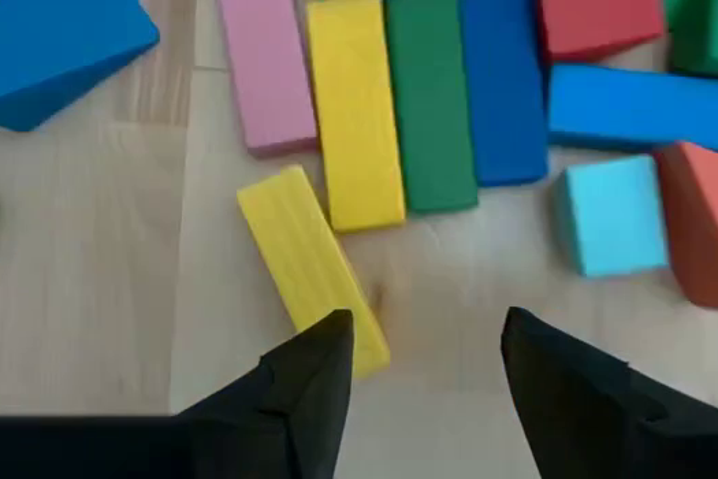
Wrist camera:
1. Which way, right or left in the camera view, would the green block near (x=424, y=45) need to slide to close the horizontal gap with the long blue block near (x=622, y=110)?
right
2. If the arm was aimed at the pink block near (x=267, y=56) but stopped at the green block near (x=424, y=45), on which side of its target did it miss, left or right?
right
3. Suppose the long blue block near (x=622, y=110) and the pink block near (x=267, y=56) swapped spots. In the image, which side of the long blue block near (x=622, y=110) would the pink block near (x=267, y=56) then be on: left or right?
right
